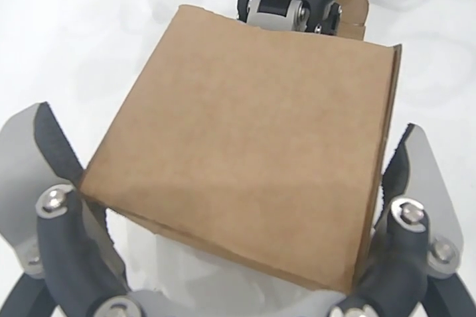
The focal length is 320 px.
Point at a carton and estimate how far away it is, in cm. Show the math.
Position in the image: (247, 146)
Edges: (114, 119), (379, 172)
Apparent size = √((379 − 114)² + (172 − 119)²) = 270 px
Real size ≈ 8.1 cm
Depth = focal length × real size ÷ apparent size = 320 × 8.1 ÷ 270 = 9.6 cm
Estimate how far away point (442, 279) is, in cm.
7.6
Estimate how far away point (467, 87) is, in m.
0.185
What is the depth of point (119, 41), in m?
0.227
